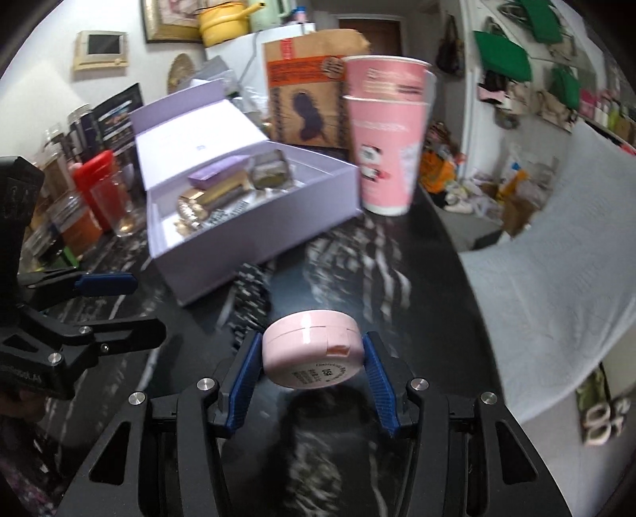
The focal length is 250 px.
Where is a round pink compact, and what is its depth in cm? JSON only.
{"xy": [310, 348], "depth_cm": 9.3}
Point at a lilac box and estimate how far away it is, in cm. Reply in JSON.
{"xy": [175, 135], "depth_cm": 36.0}
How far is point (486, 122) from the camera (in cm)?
124.2
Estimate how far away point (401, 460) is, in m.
0.101
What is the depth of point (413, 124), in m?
0.188
